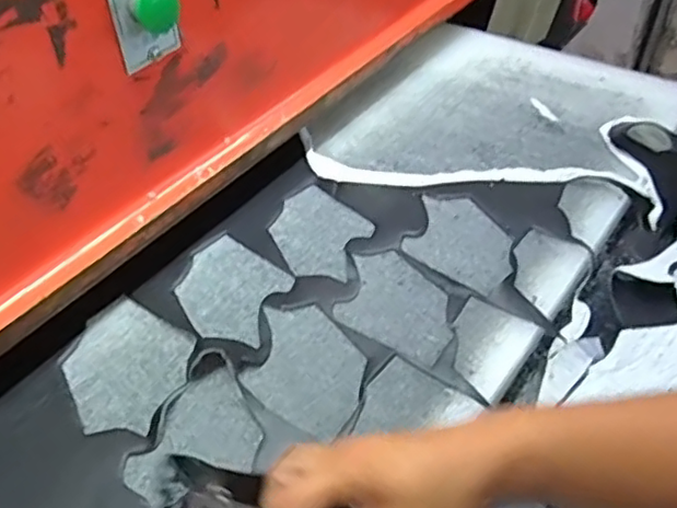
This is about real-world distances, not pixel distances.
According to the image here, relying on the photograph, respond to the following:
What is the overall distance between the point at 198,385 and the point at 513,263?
319 mm

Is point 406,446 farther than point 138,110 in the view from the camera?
No

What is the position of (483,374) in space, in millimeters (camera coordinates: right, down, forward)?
(120, 100, 547)

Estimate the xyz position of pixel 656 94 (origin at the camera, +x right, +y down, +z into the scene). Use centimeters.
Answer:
(40.9, -20.5, 84.2)

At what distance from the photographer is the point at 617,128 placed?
771mm

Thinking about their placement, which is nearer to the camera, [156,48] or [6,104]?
[6,104]

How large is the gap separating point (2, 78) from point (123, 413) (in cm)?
27.1

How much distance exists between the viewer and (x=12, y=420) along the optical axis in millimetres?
532

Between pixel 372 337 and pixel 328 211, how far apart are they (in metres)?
0.175

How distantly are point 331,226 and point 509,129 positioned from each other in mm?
276

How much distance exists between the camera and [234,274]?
2.103ft

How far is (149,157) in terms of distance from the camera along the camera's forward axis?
0.594 metres

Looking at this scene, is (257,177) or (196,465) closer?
(196,465)

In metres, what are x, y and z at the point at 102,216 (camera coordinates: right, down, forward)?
(-0.208, -0.033, 0.569)

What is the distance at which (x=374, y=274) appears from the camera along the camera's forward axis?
0.633 metres

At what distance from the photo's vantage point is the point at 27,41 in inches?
17.83

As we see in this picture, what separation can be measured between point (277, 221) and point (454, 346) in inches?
9.28

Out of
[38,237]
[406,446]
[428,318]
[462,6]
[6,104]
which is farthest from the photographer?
[462,6]

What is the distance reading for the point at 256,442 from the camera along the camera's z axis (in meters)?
0.509

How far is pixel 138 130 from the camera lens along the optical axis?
574 millimetres

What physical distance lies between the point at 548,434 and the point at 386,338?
0.244 meters

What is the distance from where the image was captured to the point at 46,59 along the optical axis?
1.542 feet

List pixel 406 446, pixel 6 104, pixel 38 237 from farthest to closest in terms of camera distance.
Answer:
pixel 38 237 → pixel 6 104 → pixel 406 446
